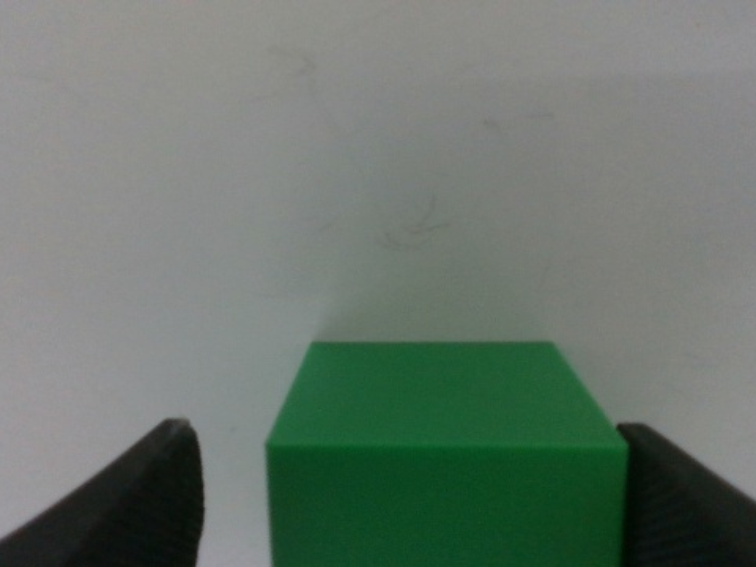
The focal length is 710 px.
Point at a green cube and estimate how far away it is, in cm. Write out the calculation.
Position in the image: (446, 448)
Edge pixels: (266, 455), (626, 455)
Apparent span = 626 - 266 = 360 px
Physical span ≈ 5.1 cm
Depth = focal length × physical span / apparent span = 710 × 5.1 / 360 = 10.1 cm
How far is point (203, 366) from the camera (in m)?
0.159
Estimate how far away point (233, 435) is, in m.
0.162
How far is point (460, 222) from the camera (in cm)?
15.1
